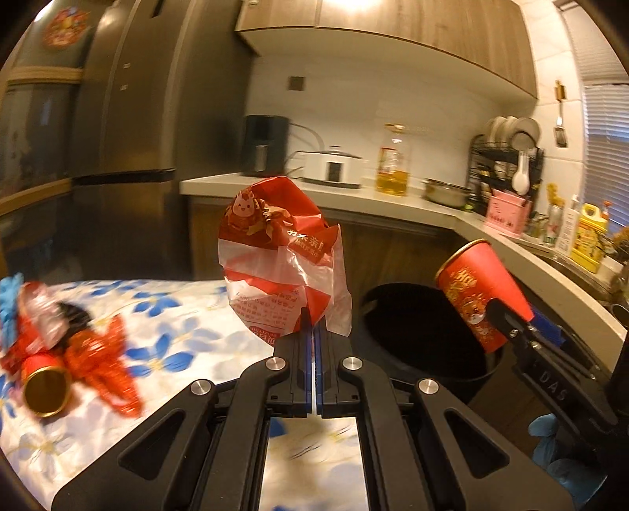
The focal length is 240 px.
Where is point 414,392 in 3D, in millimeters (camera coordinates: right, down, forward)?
(32, 43, 64)

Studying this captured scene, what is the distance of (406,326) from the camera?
0.406m

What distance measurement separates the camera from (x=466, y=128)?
1.061 metres

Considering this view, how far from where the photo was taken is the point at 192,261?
0.912m

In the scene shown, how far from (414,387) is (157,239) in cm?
90.8

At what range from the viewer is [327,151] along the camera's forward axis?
37.96 inches

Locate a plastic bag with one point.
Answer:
(279, 267)

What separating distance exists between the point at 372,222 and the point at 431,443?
774 mm

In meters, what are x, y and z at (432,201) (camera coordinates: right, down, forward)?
(0.592, -0.274, 1.079)

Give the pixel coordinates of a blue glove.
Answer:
(10, 303)

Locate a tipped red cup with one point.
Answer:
[43,389]

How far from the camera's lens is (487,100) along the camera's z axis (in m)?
0.960

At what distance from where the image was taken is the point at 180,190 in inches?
30.60

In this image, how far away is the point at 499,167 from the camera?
2.750 feet

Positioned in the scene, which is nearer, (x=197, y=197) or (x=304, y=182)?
(x=197, y=197)

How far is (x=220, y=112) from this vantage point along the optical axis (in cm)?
90.7

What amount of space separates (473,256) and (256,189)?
16.9cm

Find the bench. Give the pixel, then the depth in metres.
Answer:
[189,311], 0.373 metres

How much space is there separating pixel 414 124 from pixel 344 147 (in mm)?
426

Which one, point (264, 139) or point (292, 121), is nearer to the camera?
point (264, 139)

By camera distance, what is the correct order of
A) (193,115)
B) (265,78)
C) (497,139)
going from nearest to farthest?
1. (193,115)
2. (497,139)
3. (265,78)
